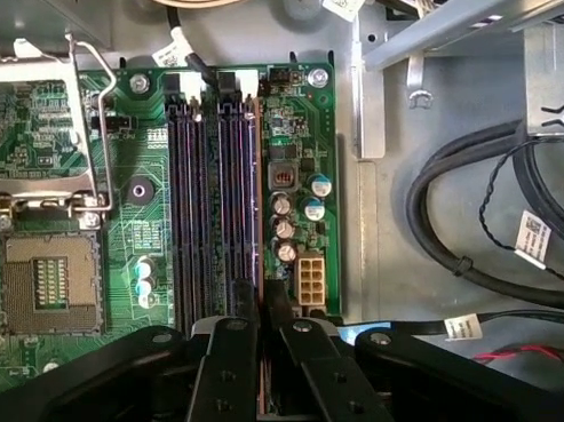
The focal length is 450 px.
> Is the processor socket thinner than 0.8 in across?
Nope.
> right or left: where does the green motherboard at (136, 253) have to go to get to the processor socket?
Left.
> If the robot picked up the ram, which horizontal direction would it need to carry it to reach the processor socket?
Left.
